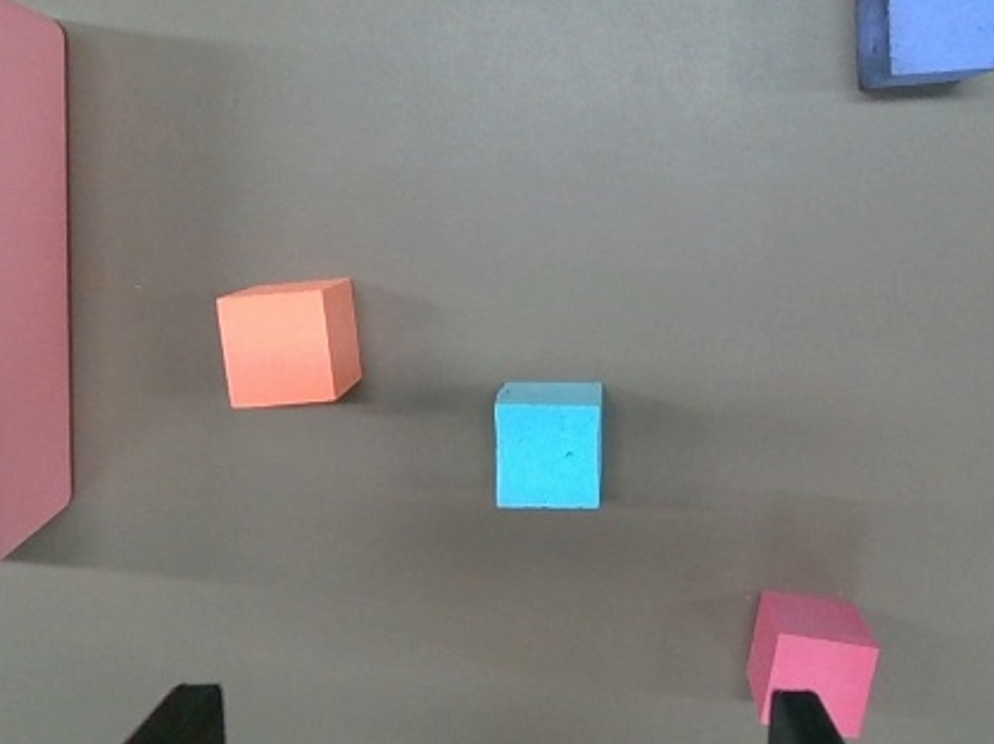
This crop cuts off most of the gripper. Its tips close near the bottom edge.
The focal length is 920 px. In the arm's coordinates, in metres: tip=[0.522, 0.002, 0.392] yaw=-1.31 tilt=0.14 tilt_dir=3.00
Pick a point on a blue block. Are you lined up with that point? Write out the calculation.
Blue block: pixel (935, 8)
Spot straight below the gripper: (578, 322)
Gap right in the picture ≈ 0.181 m
Gap up in the picture ≈ 0.168 m
Picture right, in the arm's axes = (cos(yaw), sin(yaw)) = (cos(-1.31), sin(-1.31)) = (0.258, -0.966)
Picture up, in the arm's axes = (-sin(yaw), cos(yaw)) = (0.966, 0.258)
Move = gap right * picture right + gap up * picture up = 0.181 * (0.258, -0.966) + 0.168 * (0.966, 0.258) = (0.209, -0.132) m
Goal = tip + move = (0.522, 0.002) + (0.209, -0.132) = (0.731, -0.130) m
Distance to move = sqrt(0.209^2 + (-0.132)^2) = 0.247 m
Lined up (within 0.02 m)? 0.247 >= 0.02, so no
